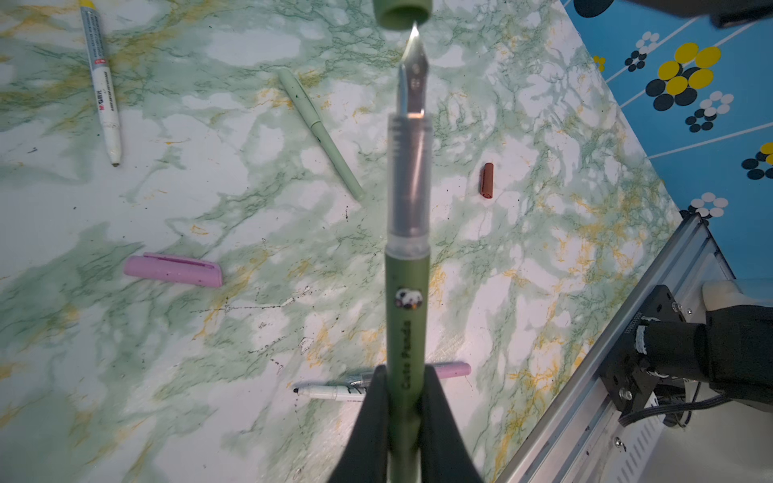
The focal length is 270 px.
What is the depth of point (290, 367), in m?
0.215
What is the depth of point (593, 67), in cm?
49.7
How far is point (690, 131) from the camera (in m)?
0.482
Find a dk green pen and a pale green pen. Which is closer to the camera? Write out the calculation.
Dk green pen: pixel (406, 388), depth ~ 7.4 cm
Pale green pen: pixel (302, 103), depth ~ 25.6 cm
Comparison: 7.4 < 25.6
Closer: dk green pen
